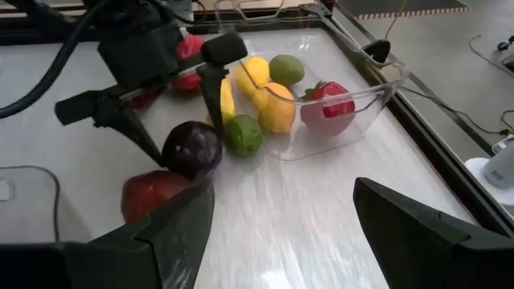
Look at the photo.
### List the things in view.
Robot grippers, clear container, red, yellow, green and dark purple produce-like items, cables, tabletop

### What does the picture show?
A black robot gripper holds a dark, round item above a pale tabletop, near a clear container and colorful fruit- and vegetable-like items.

### do i go right to grab the green lime near (243, 134)?
no

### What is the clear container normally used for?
Holding or storing things

